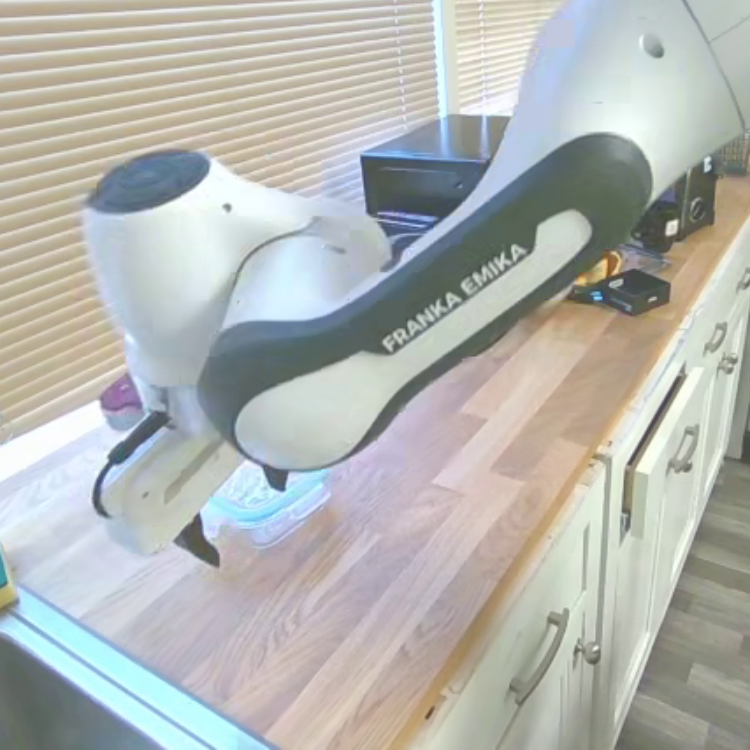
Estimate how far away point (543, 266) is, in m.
0.326
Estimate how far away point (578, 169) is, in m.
0.304
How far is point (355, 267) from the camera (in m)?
0.403
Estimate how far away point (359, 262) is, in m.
0.409
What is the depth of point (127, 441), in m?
0.450
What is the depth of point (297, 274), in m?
0.381
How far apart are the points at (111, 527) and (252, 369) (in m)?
0.228
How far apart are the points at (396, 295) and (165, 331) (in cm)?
16.9
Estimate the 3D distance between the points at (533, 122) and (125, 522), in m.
0.369
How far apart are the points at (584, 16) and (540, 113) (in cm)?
5.2
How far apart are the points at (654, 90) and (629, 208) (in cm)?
5.3
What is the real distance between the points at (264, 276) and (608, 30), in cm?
21.7
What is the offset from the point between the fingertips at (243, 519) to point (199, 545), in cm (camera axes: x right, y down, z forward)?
-1.2, 0.1, -7.2
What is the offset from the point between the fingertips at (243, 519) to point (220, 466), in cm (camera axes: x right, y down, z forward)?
1.3, -6.7, -9.8
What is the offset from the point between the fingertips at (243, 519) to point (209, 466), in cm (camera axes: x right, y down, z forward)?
1.0, -6.9, -11.0
